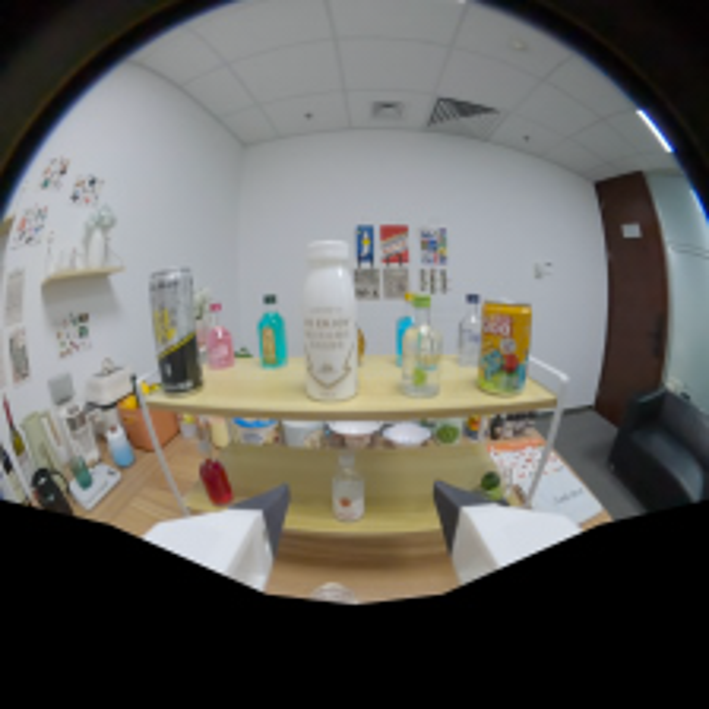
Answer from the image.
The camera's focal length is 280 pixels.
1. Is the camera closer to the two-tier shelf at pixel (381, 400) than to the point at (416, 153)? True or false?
true
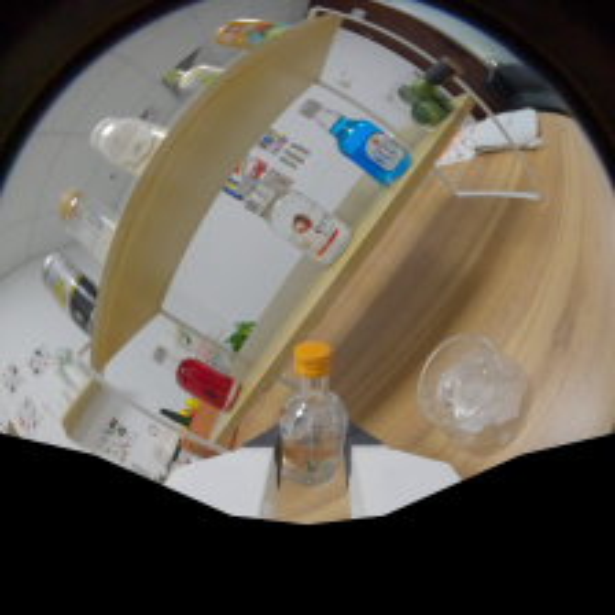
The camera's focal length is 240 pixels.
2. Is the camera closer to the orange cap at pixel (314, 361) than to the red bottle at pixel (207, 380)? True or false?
true
